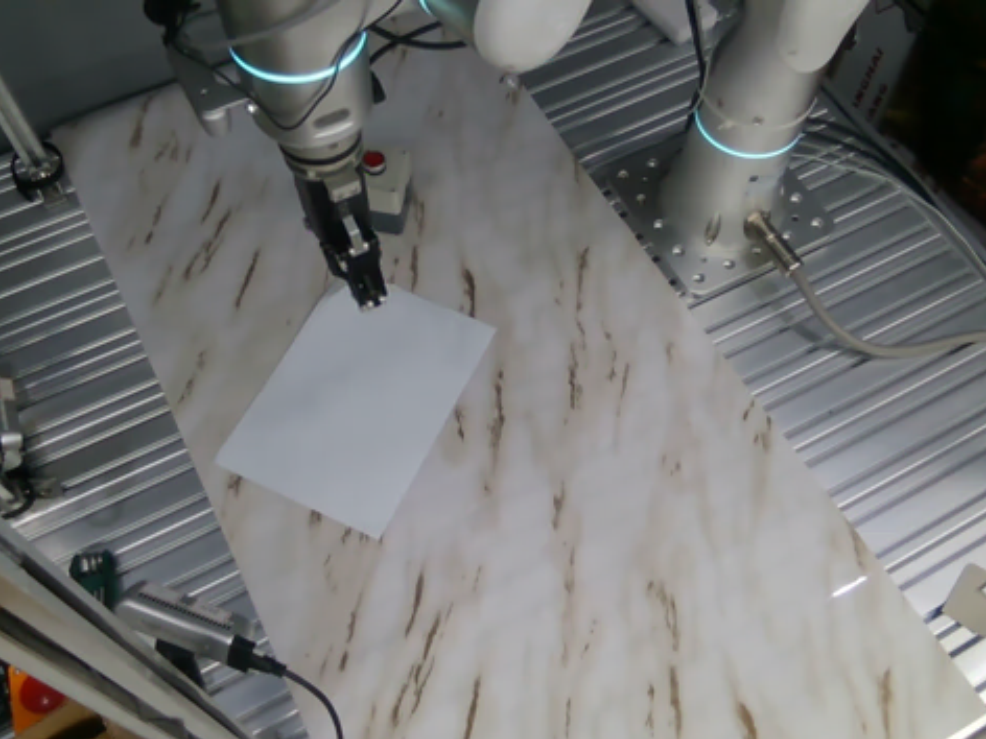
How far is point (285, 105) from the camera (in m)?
0.710
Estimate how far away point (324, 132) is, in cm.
73.9
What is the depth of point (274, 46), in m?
0.659
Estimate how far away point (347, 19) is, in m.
0.671
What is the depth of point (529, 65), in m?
0.667
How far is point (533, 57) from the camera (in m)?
0.659
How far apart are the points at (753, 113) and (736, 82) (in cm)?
4.1
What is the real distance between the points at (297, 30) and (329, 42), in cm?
2.7
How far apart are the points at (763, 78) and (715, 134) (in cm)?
10.5
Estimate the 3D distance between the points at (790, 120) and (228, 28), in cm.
62.7
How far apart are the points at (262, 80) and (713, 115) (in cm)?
55.4
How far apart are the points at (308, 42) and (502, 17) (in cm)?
14.0
